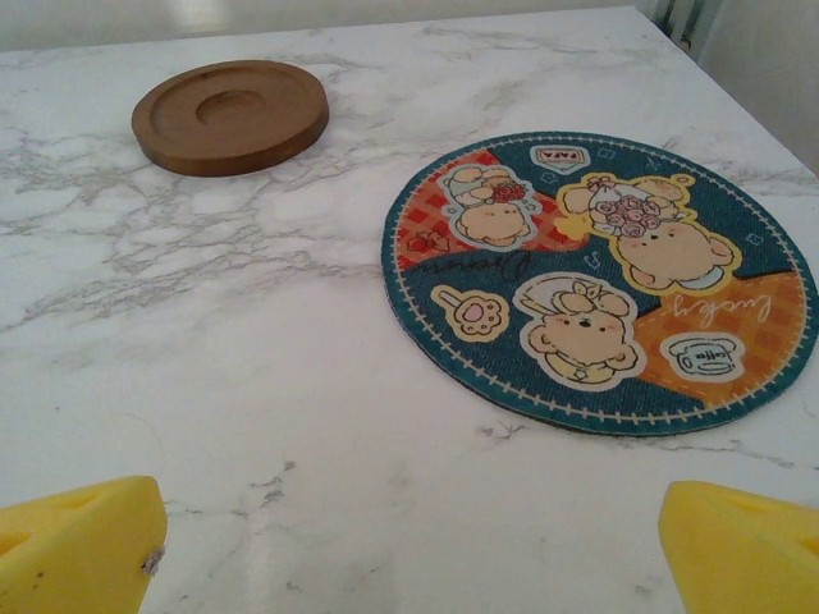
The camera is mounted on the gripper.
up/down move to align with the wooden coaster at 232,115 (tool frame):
Up by 5 cm.
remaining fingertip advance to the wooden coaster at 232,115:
24 cm.
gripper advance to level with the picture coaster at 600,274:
13 cm.
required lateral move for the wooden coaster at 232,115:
Left.
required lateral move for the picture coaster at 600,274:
Right.
